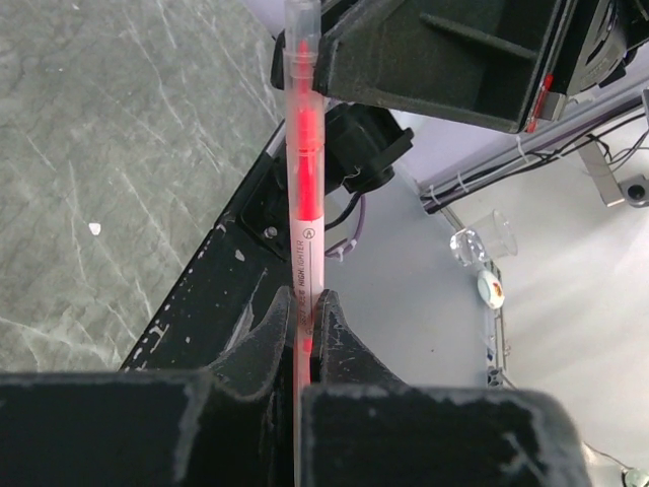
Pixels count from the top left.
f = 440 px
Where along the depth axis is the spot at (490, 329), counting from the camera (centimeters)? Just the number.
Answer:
79.4
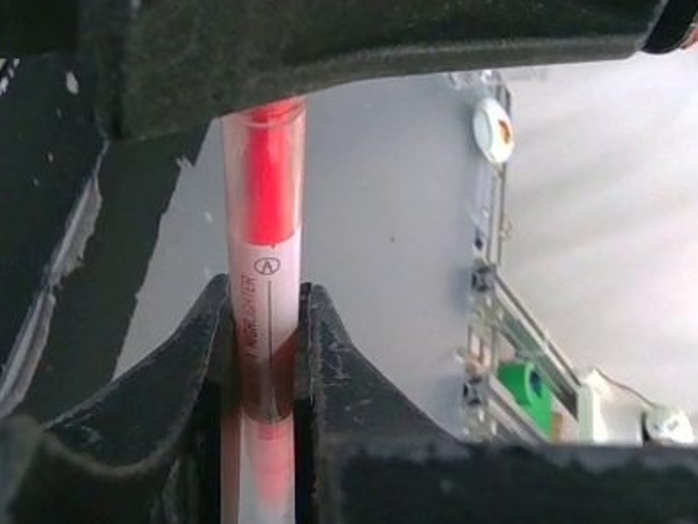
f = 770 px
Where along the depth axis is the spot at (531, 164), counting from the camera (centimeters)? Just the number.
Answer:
135.8
